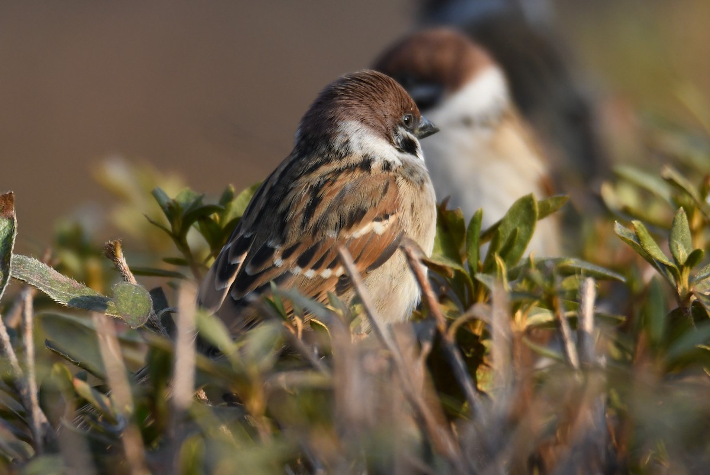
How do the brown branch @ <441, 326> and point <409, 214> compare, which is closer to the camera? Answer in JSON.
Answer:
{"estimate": "brown branch @ <441, 326>"}
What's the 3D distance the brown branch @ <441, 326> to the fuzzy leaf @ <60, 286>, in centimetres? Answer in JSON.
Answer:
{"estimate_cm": 8.5}
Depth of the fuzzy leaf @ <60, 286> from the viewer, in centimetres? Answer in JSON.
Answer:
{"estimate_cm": 27.6}
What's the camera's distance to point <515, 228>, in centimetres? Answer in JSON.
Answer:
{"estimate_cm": 29.2}
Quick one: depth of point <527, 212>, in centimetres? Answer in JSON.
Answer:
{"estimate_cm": 29.5}
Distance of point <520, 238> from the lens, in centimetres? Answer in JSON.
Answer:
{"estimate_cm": 29.2}
